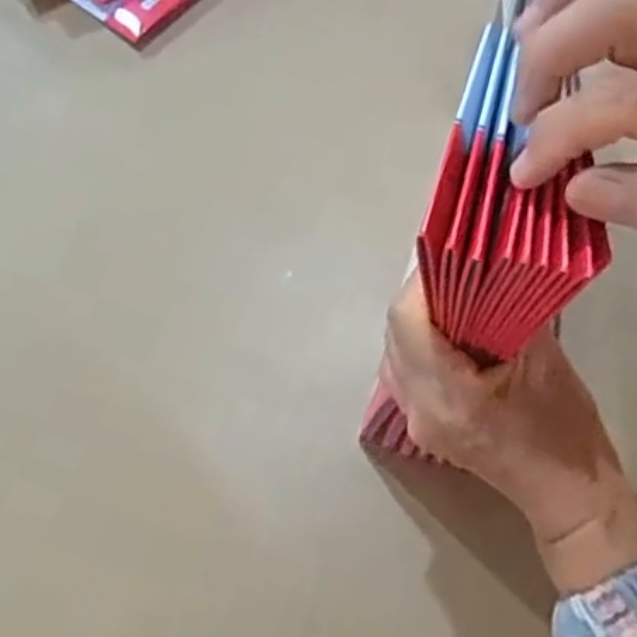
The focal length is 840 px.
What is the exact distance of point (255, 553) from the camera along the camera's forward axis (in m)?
0.645

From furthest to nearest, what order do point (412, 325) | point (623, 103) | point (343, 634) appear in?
point (343, 634)
point (412, 325)
point (623, 103)

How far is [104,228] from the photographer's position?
0.708 meters

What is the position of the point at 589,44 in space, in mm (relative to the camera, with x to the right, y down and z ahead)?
(82, -83, 241)

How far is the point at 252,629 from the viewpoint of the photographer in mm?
617

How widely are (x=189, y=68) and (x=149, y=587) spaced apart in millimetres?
404

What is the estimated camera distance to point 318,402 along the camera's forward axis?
26.89 inches

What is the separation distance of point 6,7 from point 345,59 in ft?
1.076

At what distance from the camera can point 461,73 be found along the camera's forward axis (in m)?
0.696

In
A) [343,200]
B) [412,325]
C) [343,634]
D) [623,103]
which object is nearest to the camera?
[623,103]

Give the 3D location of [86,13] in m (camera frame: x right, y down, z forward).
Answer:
(-0.210, -0.276, 0.737)

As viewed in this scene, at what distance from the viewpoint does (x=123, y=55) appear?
28.77 inches

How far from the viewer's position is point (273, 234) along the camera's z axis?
0.691 metres

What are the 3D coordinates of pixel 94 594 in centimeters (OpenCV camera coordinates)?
(-14.8, 17.9, 61.3)

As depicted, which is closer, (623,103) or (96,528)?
(623,103)

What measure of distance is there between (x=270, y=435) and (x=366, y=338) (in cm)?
10.5

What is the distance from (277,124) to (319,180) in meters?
0.058

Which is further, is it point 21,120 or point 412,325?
point 21,120

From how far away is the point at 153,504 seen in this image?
0.650 m

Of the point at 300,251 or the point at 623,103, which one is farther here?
the point at 300,251

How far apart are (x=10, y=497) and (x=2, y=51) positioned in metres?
0.395

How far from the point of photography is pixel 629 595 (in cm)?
33.8

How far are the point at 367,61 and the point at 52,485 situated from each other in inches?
16.17
